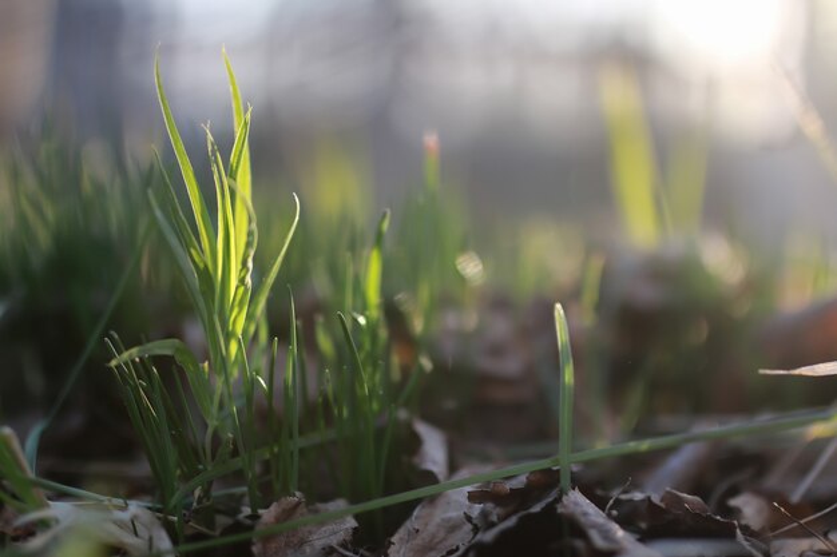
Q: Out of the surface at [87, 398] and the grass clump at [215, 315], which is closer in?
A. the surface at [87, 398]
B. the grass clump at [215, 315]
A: B
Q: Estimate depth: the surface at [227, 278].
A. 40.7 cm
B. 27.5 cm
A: A
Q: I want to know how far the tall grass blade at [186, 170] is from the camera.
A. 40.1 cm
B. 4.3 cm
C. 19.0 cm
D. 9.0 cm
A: A
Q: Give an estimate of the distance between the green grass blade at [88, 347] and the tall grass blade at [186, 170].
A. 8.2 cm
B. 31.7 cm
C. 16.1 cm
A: A
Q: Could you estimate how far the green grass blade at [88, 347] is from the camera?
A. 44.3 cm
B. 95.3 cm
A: A
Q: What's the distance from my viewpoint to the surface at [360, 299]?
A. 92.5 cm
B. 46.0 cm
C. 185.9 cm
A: B
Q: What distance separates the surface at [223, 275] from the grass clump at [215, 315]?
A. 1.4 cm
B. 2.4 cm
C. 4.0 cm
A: A
